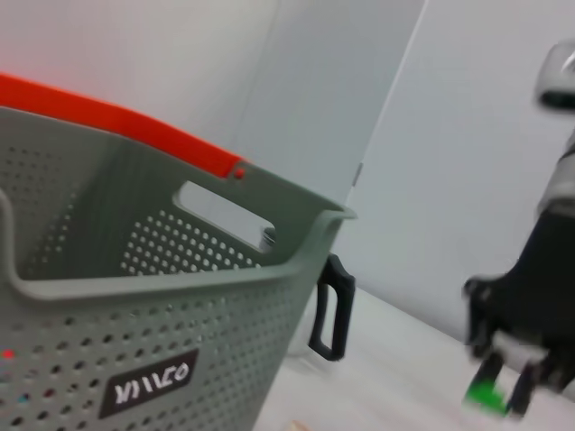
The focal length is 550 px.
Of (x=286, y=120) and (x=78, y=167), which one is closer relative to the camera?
(x=78, y=167)

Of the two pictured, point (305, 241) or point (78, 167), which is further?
point (78, 167)

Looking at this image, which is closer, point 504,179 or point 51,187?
point 51,187

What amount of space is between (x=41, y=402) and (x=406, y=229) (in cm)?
80.0

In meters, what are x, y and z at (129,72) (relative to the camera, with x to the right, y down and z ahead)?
(-0.145, -0.131, 0.507)

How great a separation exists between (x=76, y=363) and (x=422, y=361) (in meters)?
0.60

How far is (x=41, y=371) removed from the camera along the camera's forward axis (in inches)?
8.00

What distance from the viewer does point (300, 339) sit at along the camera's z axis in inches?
24.34

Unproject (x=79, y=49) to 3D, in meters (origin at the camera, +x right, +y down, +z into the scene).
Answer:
(-0.172, -0.138, 0.459)

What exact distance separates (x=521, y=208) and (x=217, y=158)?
0.57m

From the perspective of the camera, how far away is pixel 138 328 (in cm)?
23.4

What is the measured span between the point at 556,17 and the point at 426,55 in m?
0.20

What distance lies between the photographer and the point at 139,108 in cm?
53.1

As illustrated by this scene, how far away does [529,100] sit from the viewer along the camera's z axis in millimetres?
848

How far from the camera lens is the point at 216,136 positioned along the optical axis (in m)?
0.64

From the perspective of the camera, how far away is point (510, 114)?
0.86 m

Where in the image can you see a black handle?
[331, 309]

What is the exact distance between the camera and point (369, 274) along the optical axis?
3.237 feet
